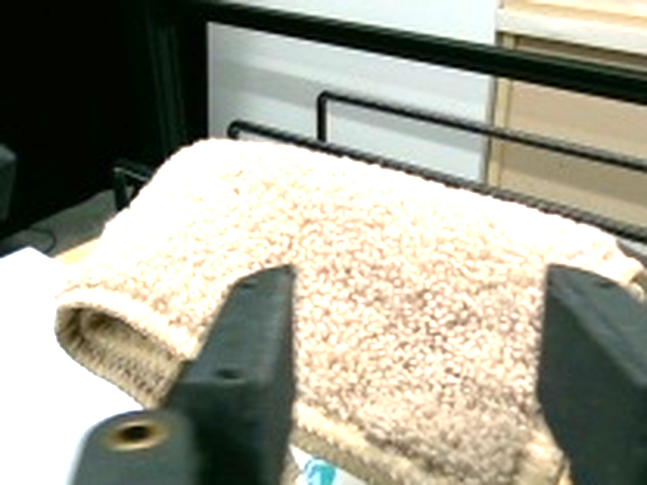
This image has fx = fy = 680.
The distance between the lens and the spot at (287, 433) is 8.6 cm.
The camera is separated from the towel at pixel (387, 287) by 14.1 cm.
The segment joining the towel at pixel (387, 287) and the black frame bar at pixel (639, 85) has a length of 91.4 cm.
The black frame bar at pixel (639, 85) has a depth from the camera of 91.9 cm.
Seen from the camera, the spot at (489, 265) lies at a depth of 13.6 cm.
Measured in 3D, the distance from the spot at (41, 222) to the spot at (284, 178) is 167.5 cm.
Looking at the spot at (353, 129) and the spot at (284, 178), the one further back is the spot at (353, 129).
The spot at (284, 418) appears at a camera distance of 8.5 cm.
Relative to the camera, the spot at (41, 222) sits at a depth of 169.8 cm.
